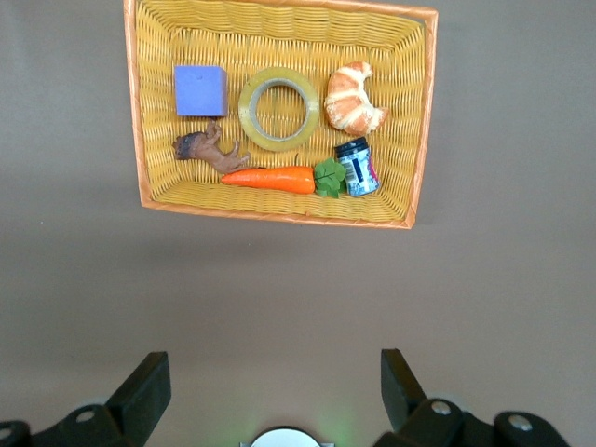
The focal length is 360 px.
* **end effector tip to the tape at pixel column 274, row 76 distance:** 414mm.
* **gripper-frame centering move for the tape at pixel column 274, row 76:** Left by 21mm, up by 221mm.
